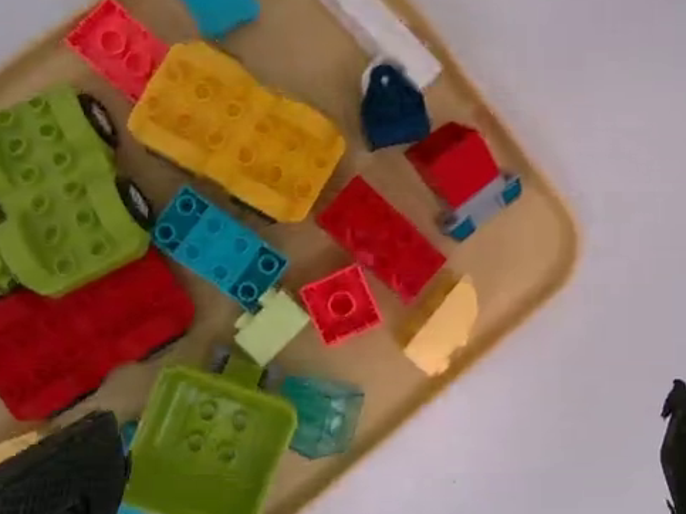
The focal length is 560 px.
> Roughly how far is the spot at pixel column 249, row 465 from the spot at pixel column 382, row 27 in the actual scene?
About 216 mm
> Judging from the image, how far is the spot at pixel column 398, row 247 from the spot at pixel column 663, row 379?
About 179 mm
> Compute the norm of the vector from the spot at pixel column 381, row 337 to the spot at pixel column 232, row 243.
About 93 mm
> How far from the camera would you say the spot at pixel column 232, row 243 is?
About 274 mm
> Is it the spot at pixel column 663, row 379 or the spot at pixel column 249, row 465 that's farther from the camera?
The spot at pixel column 663, row 379
